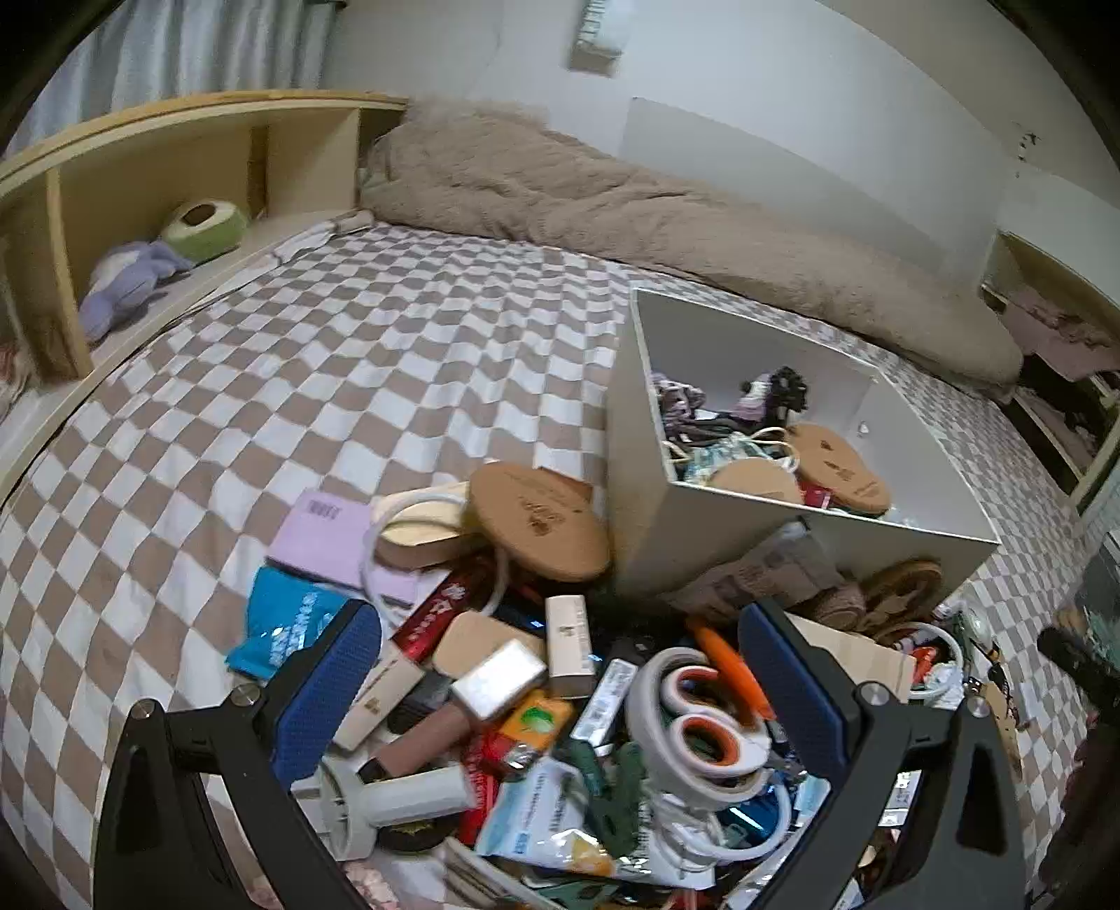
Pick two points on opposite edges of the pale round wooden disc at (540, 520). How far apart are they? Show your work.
Physical size: about 9.5 cm
Edge pixels: (481, 466), (598, 574)
Apparent size = sqrt((598 - 481)^2 + (574 - 466)^2) = 159 px
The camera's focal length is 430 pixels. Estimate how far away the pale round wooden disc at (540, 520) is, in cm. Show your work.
Depth = focal length * physical size / apparent size = 430 * 9.5 / 159 = 25.7 cm
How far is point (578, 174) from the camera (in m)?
0.746
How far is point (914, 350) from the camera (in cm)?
77.3
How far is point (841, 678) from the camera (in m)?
0.067
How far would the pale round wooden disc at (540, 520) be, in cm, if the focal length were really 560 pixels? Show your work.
Depth = focal length * physical size / apparent size = 560 * 9.5 / 159 = 33.5 cm
